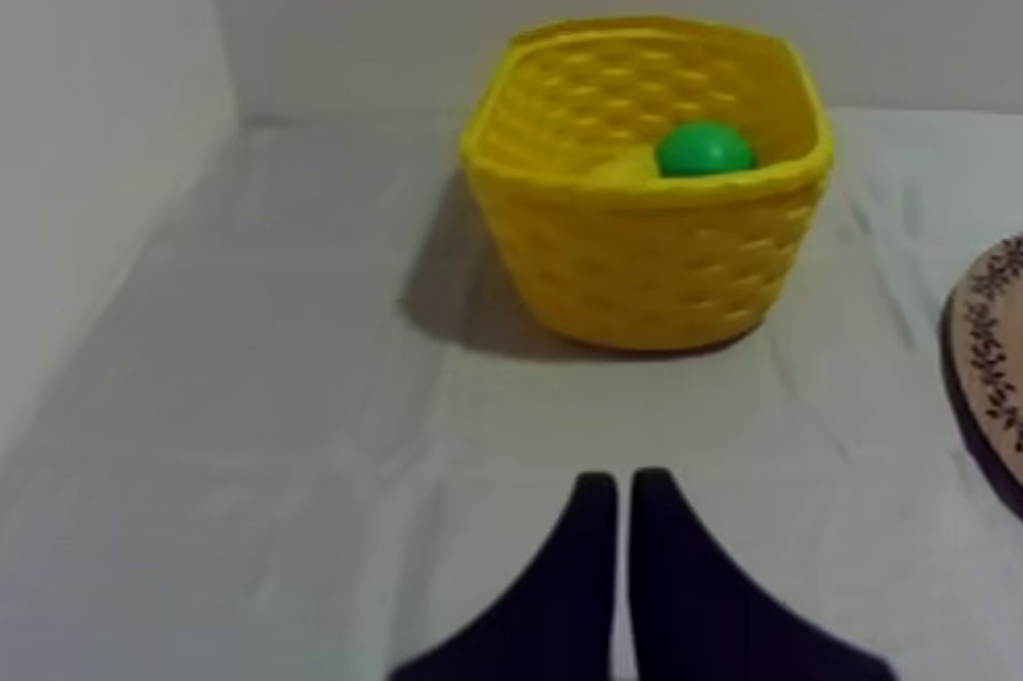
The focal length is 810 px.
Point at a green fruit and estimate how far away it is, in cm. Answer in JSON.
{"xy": [704, 150], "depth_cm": 47.5}
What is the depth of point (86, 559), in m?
0.313
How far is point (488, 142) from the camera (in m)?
0.421
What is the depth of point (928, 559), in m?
0.318
